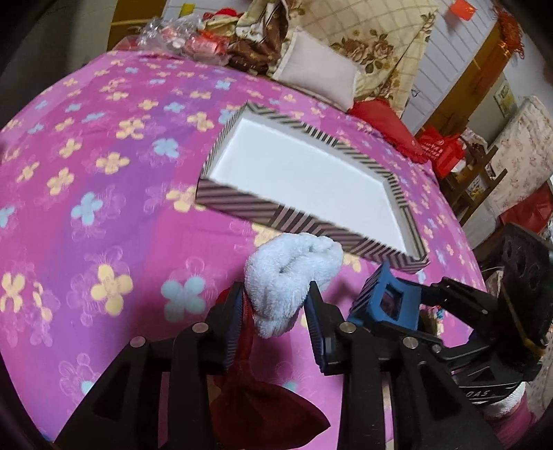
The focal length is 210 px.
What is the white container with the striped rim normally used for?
Holding or organising small items.
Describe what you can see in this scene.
A black gripper reaches over a surface covered with a purple and pink floral cloth, with a fluffy pale item and some dark red fabric near its fingers. An empty white tray with a striped edge sits on the cloth. Behind it are cushions, patterned fabric and red items in a cluttered room.
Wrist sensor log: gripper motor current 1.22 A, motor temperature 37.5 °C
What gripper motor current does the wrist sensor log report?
The gripper motor current is 1.22 A.
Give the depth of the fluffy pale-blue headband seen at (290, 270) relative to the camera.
11.6cm
